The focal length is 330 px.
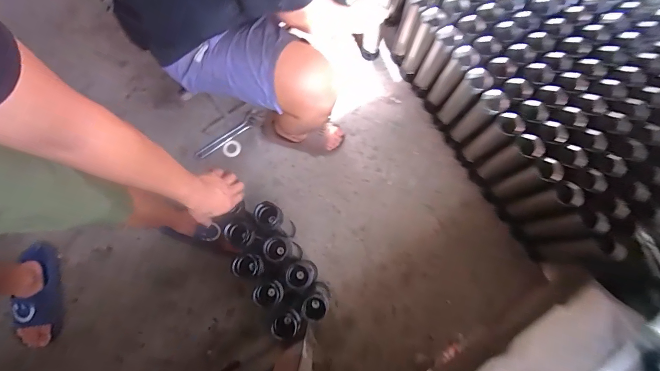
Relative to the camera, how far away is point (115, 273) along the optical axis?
42.77 inches

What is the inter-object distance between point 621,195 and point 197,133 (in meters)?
1.295

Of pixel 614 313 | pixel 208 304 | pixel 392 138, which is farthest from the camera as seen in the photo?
pixel 392 138

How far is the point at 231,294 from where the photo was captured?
104.8 centimetres

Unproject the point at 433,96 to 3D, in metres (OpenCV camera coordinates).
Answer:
(0.362, -0.313, 1.149)

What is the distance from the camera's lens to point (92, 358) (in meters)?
1.008

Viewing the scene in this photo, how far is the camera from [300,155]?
115.0cm

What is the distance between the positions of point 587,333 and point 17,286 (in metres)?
1.517

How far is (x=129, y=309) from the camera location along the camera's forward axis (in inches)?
42.15

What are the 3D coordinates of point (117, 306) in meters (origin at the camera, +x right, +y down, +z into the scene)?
(-0.695, 0.396, 1.069)

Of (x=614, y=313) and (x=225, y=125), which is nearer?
(x=614, y=313)

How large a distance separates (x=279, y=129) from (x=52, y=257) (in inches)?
33.45

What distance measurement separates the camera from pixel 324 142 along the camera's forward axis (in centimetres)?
112.2

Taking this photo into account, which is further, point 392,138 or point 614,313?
point 392,138

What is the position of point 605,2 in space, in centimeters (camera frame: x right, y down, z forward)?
(85.6, -56.9, 101.5)

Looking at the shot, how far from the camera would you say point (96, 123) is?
31.6 centimetres

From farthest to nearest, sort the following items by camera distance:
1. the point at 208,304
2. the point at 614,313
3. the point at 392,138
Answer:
the point at 392,138, the point at 208,304, the point at 614,313

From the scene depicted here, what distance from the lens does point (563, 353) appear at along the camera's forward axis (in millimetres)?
754

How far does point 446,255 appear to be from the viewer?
107.6 cm

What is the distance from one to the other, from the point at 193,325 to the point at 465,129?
1086 mm

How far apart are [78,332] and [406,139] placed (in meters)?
1.257

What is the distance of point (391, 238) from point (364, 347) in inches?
13.66

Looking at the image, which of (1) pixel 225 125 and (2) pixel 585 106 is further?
(1) pixel 225 125
